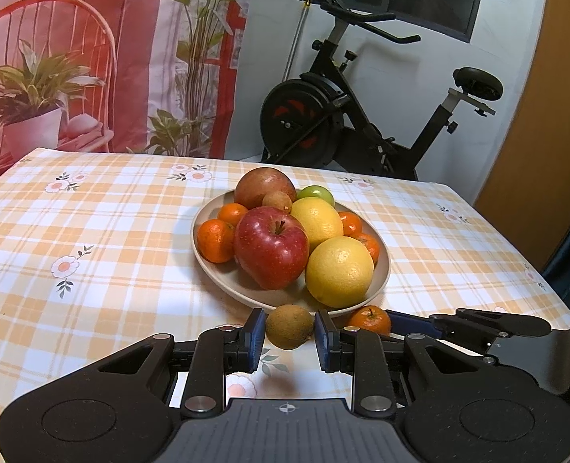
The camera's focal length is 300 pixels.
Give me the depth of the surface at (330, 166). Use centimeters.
Approximately 147.4 centimeters.
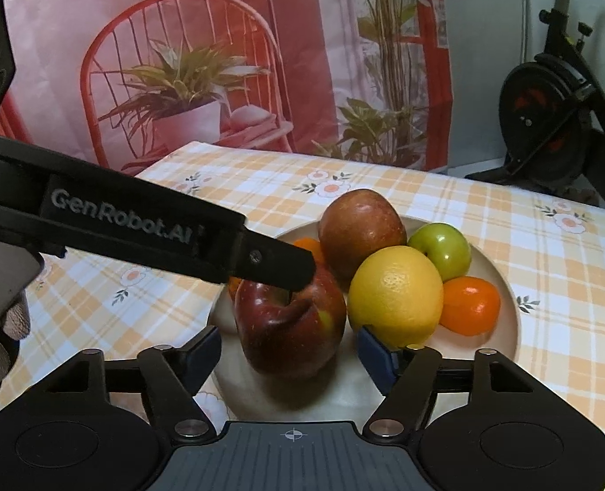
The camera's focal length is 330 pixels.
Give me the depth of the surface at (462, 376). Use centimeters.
Approximately 8.2 centimeters.
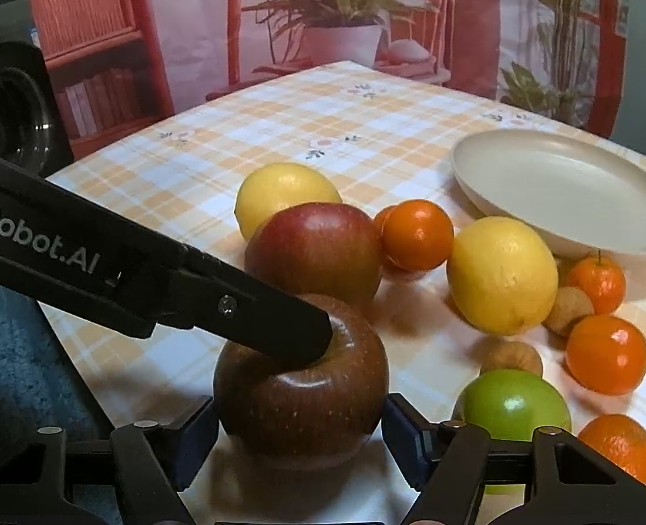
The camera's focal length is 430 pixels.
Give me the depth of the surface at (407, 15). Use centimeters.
Approximately 70.9 centimeters.
